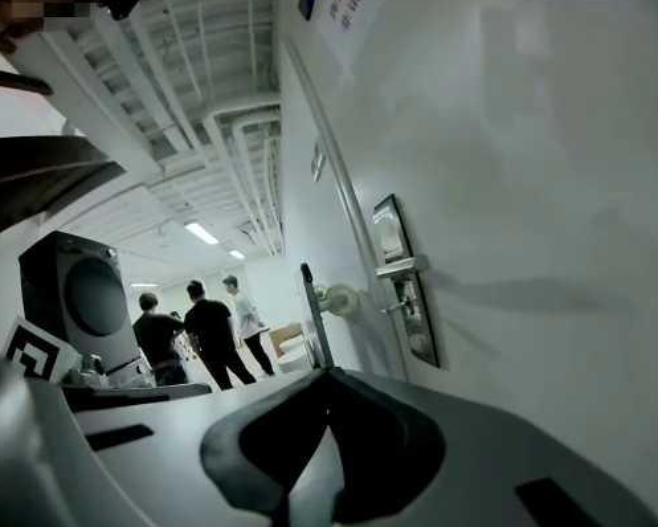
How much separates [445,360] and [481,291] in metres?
0.16

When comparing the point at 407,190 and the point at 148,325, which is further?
the point at 148,325

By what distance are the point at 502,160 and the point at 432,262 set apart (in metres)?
0.17

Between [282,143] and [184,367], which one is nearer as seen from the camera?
[282,143]

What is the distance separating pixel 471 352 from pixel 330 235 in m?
0.71

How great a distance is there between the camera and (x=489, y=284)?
7.79 inches

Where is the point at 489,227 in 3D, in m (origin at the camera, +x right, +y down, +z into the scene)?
(0.175, -0.041, 0.183)

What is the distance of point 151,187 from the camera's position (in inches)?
57.09

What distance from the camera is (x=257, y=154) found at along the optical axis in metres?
1.71

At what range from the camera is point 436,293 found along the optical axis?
295 mm

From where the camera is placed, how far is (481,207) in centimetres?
18.6

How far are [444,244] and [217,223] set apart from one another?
3546 millimetres

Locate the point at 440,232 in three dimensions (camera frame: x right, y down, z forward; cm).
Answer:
(15.5, -4.4, 25.6)

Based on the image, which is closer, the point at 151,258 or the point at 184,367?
the point at 184,367

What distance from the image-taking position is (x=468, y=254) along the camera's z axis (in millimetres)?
220

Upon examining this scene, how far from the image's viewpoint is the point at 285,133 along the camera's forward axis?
3.904ft

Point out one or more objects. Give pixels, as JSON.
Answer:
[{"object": "grey washing machine", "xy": [82, 291]}]

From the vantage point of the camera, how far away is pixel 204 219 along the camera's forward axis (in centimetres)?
280.1
